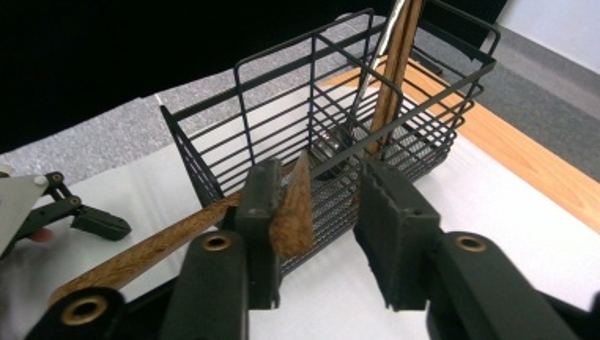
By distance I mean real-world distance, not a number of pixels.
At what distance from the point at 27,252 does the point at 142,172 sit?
4.41 inches

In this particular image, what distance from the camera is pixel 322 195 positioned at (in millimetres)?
311

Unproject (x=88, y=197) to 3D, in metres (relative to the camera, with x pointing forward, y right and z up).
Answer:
(0.310, -0.196, -0.026)

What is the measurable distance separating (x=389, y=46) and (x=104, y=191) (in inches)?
11.05

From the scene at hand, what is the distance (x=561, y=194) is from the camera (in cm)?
34.4

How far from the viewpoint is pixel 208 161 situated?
341 millimetres

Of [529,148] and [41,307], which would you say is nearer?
[41,307]

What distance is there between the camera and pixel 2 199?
172 mm

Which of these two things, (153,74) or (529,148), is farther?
(153,74)

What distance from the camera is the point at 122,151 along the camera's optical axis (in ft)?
3.951

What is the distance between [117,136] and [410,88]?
116.7 cm

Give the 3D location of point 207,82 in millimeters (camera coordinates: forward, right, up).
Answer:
(1453, -399, 375)

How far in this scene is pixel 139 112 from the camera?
4.380 feet

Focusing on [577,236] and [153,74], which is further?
[153,74]

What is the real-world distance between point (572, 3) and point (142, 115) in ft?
5.622

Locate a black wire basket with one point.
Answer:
[334, 114]

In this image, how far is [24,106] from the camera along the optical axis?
938 mm

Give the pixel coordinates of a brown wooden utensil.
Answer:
[290, 210]

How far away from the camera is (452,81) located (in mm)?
1436
